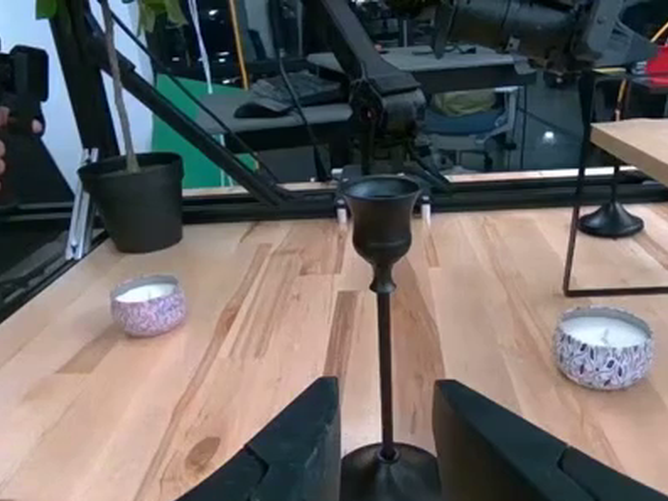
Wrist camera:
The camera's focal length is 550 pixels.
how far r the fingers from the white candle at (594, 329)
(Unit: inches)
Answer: ~12.2 in
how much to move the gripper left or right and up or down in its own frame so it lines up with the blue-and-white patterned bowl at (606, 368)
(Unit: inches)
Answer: right 6.1 in, down 4.1 in
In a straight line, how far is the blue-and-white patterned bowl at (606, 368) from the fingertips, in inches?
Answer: ~11.2 in
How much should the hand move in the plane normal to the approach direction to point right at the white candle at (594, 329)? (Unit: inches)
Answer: right 6.3 in, down 3.6 in
